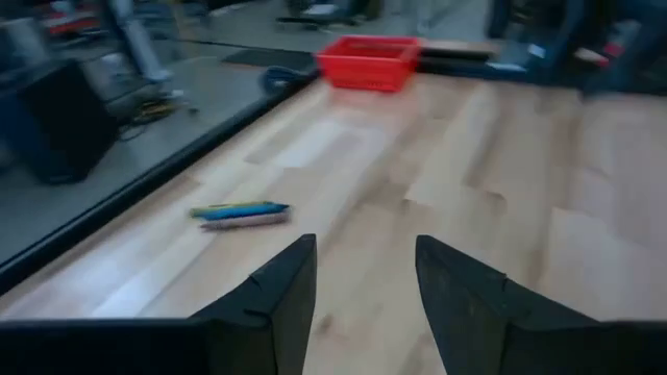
From the viewpoint of this photo, the far-middle crayons at pixel (x=240, y=213) is 34 cm away.
Along the camera's viewing axis, the spot at (x=121, y=161) is 218 cm out.
The range from the camera to the spot at (x=569, y=158) is 37 cm.
Between the spot at (x=36, y=265) and the spot at (x=310, y=48), the greater distance from the camera belongs to the spot at (x=310, y=48).
